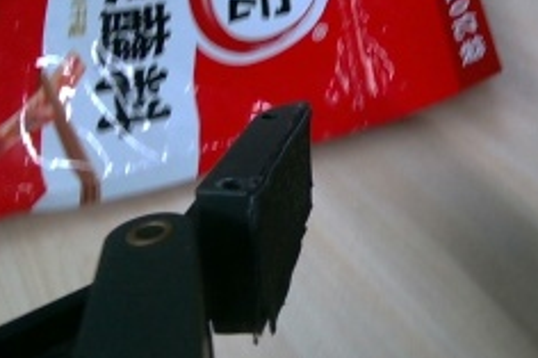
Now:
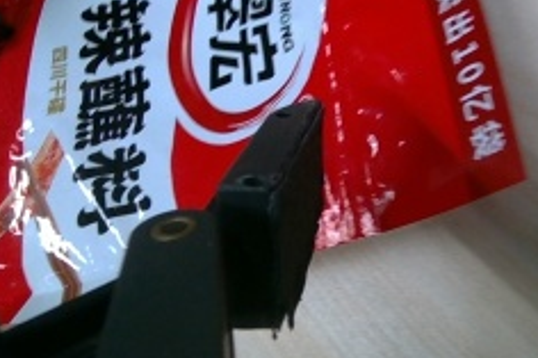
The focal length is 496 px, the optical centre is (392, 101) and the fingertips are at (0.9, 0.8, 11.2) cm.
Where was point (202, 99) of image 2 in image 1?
[221, 29]
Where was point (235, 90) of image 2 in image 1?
[254, 23]
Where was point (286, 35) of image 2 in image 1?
out of view
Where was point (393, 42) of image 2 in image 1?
out of view
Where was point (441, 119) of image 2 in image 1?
[437, 42]
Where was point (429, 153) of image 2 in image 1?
[427, 64]
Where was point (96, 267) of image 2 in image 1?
[116, 170]
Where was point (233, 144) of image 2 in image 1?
[253, 65]
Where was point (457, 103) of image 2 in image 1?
[449, 30]
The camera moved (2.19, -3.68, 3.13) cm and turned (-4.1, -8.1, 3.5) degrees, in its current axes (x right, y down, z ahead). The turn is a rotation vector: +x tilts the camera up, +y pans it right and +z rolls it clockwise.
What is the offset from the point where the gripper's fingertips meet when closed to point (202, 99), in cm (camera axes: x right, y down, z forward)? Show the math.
Same point in image 1: (221, 29)
Lens distortion: small
Corrected for the turn = (221, 29) rotated by (4.1, 8.1, -3.5) degrees = (290, 4)
Parallax in y = 4 - 99 = -95 px
Pixels from centre = 4 - 101 = -97 px
Depth = (focal length * move down - pixels from centre * move ahead) / parallax = (496 * (-3.68) - (-97) * 3.13) / (-95) = (-1825.28 - (-303.61)) / (-95) = -1521.67 / (-95) = 16.0 cm
Right of the camera = (x - centre x) * depth / focal length = (202 - 392) * 16.0 / 496 = -6.1 cm
Down from the camera = (y - centre y) * depth / focal length = (99 - 101) * 16.0 / 496 = -0.1 cm
Offset = (right, down, depth) - fingertips = (-6.1, -0.1, 16.0) - (0.9, 0.8, 11.2) = (-7.0, -0.9, 4.8) cm
Between the fingers? no
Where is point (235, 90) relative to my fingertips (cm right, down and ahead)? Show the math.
Same point in image 1: (254, 23)
Lens distortion: small
Corrected for the turn = (254, 23) rotated by (4.1, 8.1, -3.5) degrees = (320, -5)
Parallax in y = -5 - 90 = -95 px
Pixels from centre = -5 - 101 = -106 px
Depth = (focal length * move down - pixels from centre * move ahead) / parallax = (496 * (-3.68) - (-106) * 3.13) / (-95) = (-1825.28 - (-331.78)) / (-95) = -1493.5 / (-95) = 15.7 cm
Right of the camera = (x - centre x) * depth / focal length = (235 - 392) * 15.7 / 496 = -5.0 cm
Down from the camera = (y - centre y) * depth / focal length = (90 - 101) * 15.7 / 496 = -0.3 cm
Offset = (right, down, depth) - fingertips = (-5.0, -0.3, 15.7) - (0.9, 0.8, 11.2) = (-5.9, -1.1, 4.5) cm
Between the fingers? no
